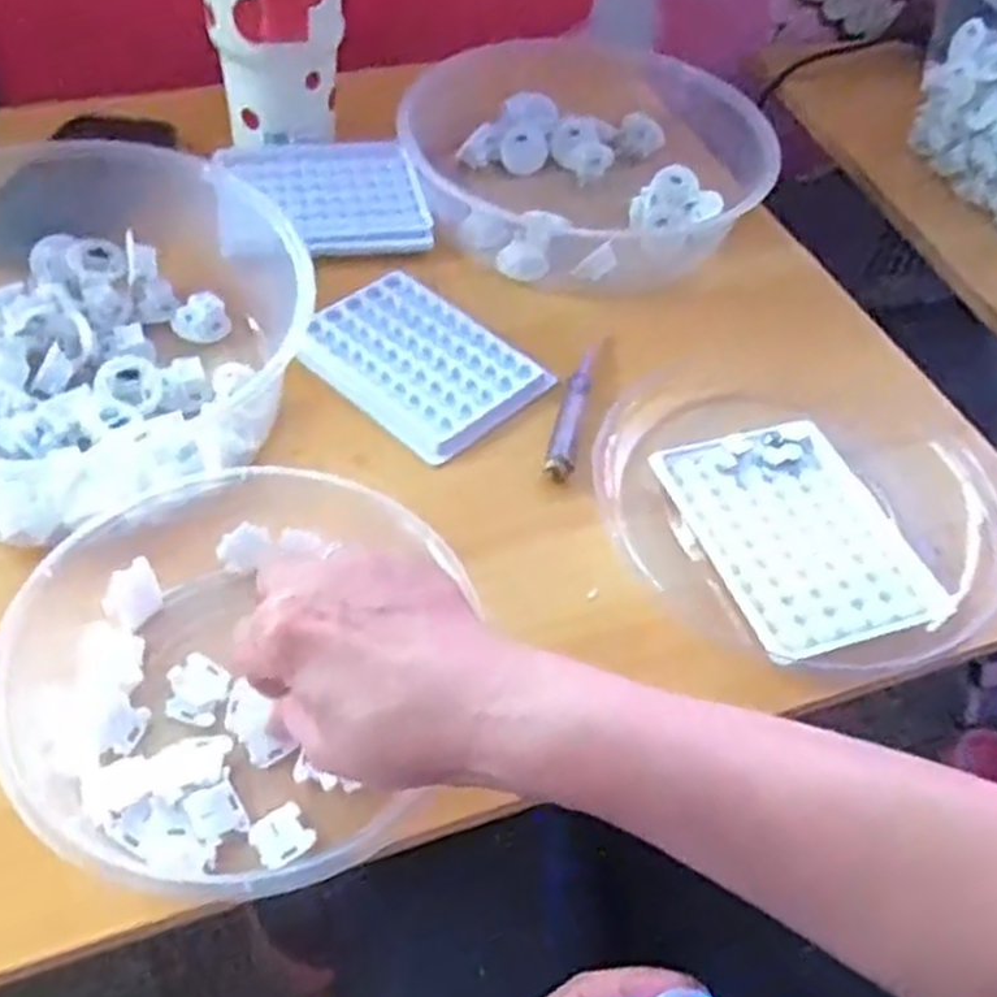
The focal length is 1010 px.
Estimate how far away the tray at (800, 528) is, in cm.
49.4
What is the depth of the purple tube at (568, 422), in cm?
54.6
